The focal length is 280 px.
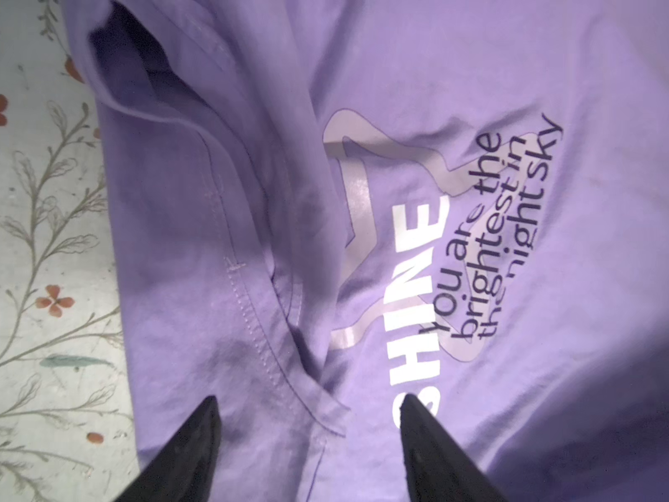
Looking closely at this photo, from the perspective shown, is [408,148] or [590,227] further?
[590,227]

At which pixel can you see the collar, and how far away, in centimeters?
(255,312), 14.3 centimeters

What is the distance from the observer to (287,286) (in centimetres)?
14.5

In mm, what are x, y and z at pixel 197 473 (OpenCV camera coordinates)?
(-39, 58, 76)

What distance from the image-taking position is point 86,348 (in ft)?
0.41

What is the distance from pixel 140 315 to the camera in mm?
128

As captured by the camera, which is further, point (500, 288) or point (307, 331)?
point (500, 288)

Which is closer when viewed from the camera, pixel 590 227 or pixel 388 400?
pixel 388 400

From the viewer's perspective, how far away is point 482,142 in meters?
0.17

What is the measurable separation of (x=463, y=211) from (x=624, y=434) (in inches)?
9.21

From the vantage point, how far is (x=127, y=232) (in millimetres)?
122

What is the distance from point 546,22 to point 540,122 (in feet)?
0.17

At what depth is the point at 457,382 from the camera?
197mm

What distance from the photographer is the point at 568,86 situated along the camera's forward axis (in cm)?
18.8

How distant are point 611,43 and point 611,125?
0.05 m

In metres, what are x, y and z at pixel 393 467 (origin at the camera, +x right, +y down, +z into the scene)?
(0.038, 0.135, 0.192)

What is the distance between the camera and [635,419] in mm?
254

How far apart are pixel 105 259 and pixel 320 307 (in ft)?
0.34
